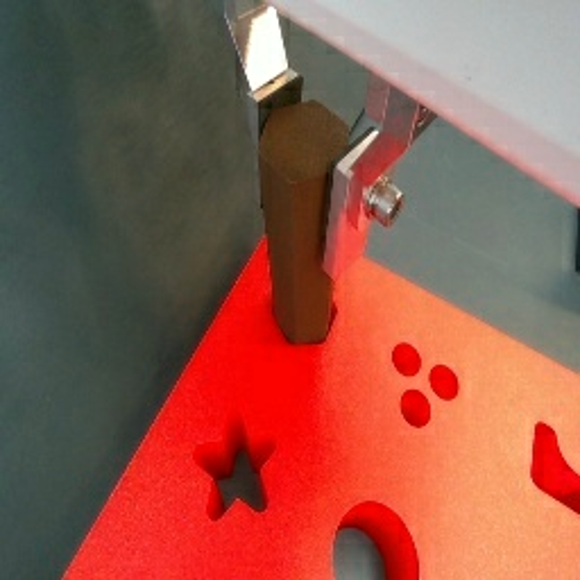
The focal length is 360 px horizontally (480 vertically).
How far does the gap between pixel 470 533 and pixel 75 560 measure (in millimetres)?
164

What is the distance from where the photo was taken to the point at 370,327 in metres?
0.194

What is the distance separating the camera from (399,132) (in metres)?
0.100

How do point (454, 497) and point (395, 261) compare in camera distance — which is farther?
point (395, 261)

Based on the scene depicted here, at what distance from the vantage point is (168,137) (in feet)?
0.701

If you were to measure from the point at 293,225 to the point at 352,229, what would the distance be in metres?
0.021

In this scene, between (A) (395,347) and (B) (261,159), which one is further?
(A) (395,347)

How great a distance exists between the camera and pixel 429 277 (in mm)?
273

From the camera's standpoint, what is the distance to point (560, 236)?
29.7cm

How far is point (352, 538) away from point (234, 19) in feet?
0.584

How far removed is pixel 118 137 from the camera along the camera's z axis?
0.635ft

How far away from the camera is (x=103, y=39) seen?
0.191m

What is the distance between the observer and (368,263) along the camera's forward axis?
0.699ft

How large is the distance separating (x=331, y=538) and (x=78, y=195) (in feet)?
0.564

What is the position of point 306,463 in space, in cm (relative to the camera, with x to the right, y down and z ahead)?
(1.1, 5.8, 16.1)

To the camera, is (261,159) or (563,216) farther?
(563,216)

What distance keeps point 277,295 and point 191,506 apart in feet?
0.260

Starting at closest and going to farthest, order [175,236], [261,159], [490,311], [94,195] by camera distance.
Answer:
[261,159] < [94,195] < [175,236] < [490,311]

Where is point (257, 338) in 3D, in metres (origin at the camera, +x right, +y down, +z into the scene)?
(-0.014, 0.018, 0.188)

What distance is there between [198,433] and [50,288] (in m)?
0.088

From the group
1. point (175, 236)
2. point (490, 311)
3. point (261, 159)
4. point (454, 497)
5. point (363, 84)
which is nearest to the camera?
point (261, 159)

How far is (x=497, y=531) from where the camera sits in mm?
152

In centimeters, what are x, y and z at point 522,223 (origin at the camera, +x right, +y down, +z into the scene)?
(20.6, -4.5, 30.3)
